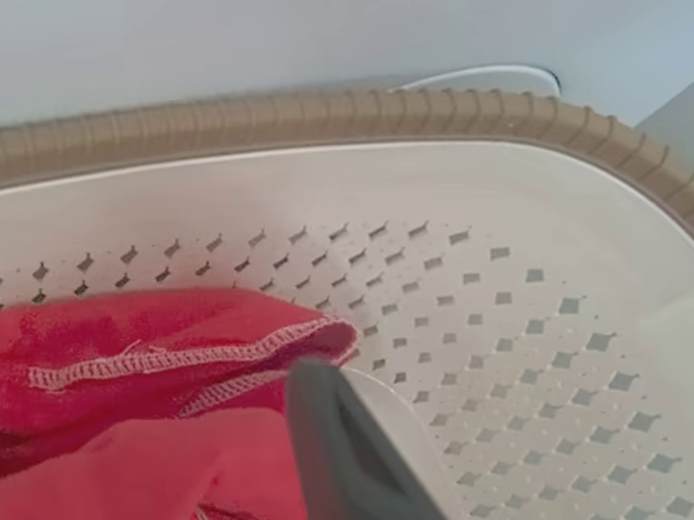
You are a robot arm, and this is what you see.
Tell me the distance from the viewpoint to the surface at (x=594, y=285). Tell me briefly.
In this image, the depth of the surface at (x=594, y=285) is roughly 9.5 in.
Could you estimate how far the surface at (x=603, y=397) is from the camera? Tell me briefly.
The surface at (x=603, y=397) appears at a camera distance of 9.7 in.
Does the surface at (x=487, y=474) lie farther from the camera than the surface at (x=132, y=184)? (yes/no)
Yes
